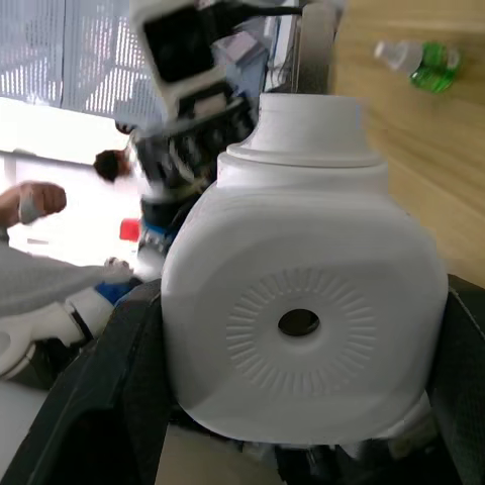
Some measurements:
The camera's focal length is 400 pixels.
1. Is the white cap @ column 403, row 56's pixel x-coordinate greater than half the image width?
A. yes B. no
A. yes
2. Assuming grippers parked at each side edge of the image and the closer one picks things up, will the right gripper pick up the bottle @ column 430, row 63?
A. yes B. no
A. yes
